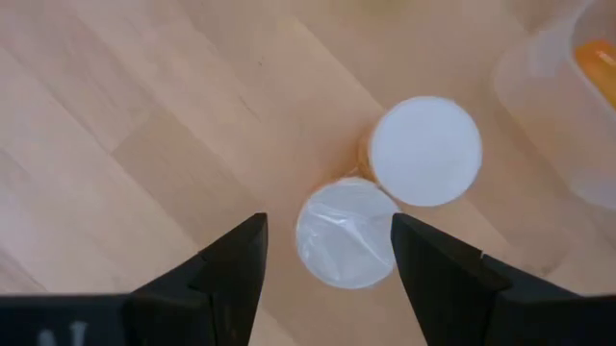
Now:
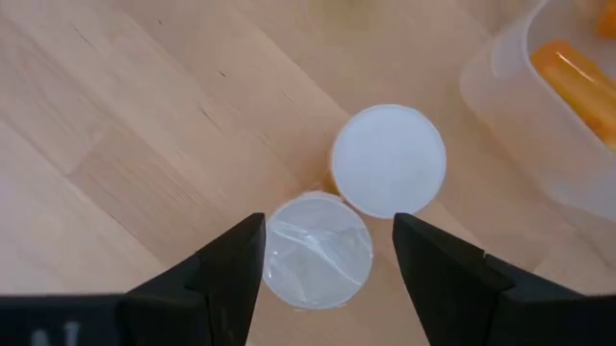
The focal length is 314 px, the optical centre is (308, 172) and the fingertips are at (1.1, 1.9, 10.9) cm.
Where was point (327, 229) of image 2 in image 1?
[362, 214]
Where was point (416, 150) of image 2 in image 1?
[453, 141]
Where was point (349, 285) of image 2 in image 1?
[381, 268]
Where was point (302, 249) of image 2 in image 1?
[339, 231]
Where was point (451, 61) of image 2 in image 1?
[487, 56]
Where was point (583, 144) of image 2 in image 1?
out of view
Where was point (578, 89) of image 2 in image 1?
out of view
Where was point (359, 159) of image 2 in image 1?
[397, 148]
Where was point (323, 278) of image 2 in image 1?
[357, 259]
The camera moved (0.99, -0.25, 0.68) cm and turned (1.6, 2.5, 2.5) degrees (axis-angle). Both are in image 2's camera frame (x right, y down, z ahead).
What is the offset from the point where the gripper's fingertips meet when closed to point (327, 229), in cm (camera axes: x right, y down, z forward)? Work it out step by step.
Same point in image 1: (362, 214)
Lens distortion: small
Corrected for the turn = (362, 214) rotated by (-1.6, -2.5, -2.5) degrees = (350, 221)
Parallax in x = 350 - 327 = 23 px
Pixels from centre = 350 - 308 = 42 px
Depth = (focal length · move right - pixels from centre · move ahead) / parallax = (314 · 0.99 - 42 · 0.68) / 23 = (310.86 - 28.56) / 23 = 282.3 / 23 = 12.3 cm
Right of the camera = (x - centre x) · depth / focal length = (327 - 308) · 12.3 / 314 = 0.7 cm
Down from the camera = (y - centre y) · depth / focal length = (229 - 172) · 12.3 / 314 = 2.2 cm
From the fingertips = (right, down, depth) - fingertips = (0.7, 2.2, 12.3) - (1.1, 1.9, 10.9) = (-0.4, 0.3, 1.4) cm
Between the fingers? maybe
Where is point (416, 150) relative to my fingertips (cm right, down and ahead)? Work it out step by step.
Same point in image 1: (453, 141)
Lens distortion: small
Corrected for the turn = (453, 141) rotated by (-1.6, -2.5, -2.5) degrees = (435, 144)
Parallax in x = 435 - 416 = 19 px
Pixels from centre = 435 - 308 = 127 px
Depth = (focal length · move right - pixels from centre · move ahead) / parallax = (314 · 0.99 - 127 · 0.68) / 19 = (310.86 - 86.36) / 19 = 224.5 / 19 = 11.8 cm
Right of the camera = (x - centre x) · depth / focal length = (416 - 308) · 11.8 / 314 = 4.1 cm
Down from the camera = (y - centre y) · depth / focal length = (150 - 172) · 11.8 / 314 = -0.8 cm
From the fingertips = (right, down, depth) - fingertips = (4.1, -0.8, 11.8) - (1.1, 1.9, 10.9) = (3.0, -2.7, 0.9) cm
Between the fingers? no
